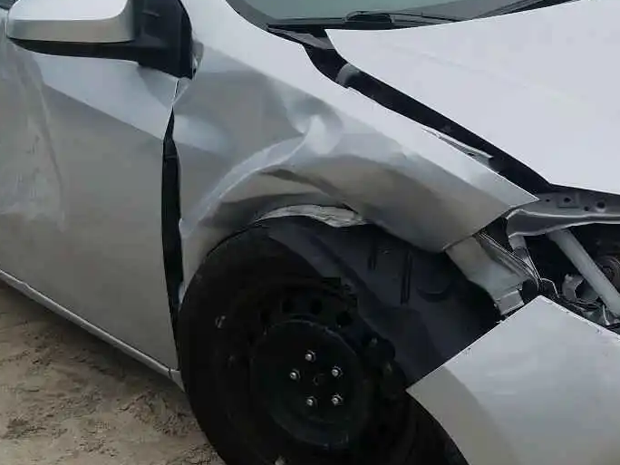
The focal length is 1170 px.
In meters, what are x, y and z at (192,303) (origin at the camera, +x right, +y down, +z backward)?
(-0.25, 0.16, -2.61)

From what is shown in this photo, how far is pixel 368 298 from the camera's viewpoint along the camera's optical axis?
2179 mm

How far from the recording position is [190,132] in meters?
2.58

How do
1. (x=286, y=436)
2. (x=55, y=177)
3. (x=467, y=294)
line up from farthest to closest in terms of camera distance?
(x=55, y=177) > (x=286, y=436) > (x=467, y=294)

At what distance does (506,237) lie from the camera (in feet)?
6.68

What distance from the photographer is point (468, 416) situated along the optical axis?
201cm

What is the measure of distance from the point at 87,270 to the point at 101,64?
0.54 meters

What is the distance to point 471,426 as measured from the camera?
79.3 inches

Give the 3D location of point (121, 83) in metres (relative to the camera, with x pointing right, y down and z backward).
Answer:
(-0.43, -0.34, -2.76)

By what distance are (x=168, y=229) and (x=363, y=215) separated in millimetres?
619

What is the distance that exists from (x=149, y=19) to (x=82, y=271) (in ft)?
2.39

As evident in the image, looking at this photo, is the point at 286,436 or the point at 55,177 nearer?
the point at 286,436

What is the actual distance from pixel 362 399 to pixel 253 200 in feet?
1.54

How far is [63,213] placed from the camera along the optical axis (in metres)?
3.04

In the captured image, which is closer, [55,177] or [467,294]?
[467,294]

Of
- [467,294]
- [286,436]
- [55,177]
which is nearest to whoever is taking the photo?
[467,294]

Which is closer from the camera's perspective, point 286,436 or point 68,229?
point 286,436

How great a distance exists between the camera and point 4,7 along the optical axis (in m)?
3.25

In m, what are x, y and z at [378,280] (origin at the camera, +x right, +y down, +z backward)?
(0.13, 0.09, -2.17)

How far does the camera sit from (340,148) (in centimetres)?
223

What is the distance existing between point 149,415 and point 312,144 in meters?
1.29

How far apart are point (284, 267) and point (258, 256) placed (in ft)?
0.24

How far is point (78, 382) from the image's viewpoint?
11.7ft
